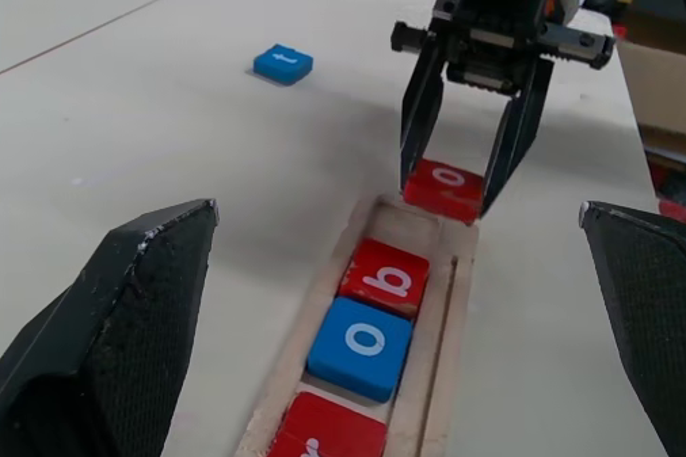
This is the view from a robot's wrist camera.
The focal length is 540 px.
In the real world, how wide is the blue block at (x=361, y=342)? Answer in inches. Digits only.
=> 1.3
